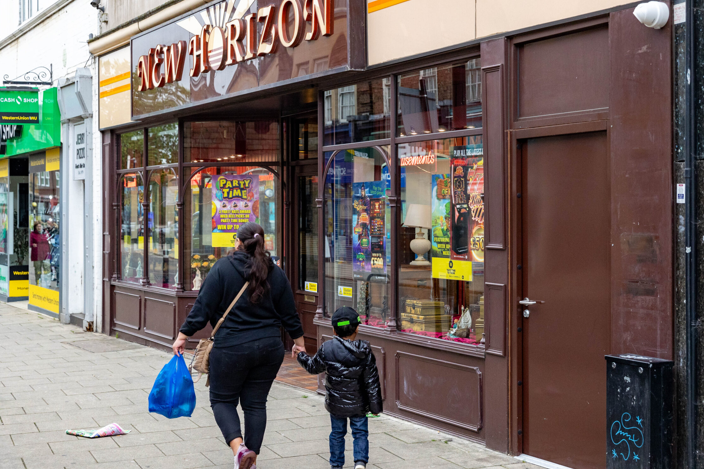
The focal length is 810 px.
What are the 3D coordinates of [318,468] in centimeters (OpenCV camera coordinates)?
(-24, 171, 593)

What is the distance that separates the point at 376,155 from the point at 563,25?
2504mm

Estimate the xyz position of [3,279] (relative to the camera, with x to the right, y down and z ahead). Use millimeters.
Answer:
(-8098, 1037, 18883)

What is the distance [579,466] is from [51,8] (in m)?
13.1

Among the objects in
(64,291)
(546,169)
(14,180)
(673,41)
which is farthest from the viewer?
(14,180)

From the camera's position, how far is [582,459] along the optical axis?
18.8 feet

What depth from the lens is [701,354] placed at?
193 inches

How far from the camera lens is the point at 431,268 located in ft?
23.7

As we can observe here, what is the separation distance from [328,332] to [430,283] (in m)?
1.57

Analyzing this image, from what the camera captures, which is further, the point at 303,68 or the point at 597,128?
the point at 303,68

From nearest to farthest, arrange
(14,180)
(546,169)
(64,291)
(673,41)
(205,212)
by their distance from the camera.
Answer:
1. (673,41)
2. (546,169)
3. (205,212)
4. (64,291)
5. (14,180)

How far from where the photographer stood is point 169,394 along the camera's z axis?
18.5 feet

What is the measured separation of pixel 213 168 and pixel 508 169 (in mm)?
6063

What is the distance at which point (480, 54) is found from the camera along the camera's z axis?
21.2 feet

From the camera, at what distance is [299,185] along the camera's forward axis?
1088 centimetres

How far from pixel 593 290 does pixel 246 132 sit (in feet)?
21.7

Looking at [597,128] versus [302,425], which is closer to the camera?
[597,128]

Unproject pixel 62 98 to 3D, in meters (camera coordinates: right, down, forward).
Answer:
(-5.13, -2.41, 14.33)

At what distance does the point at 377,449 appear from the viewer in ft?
21.0

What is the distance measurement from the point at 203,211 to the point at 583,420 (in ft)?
23.0

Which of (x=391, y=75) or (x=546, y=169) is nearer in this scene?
(x=546, y=169)

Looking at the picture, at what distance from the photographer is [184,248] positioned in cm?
1157

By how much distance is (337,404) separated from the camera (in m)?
5.47
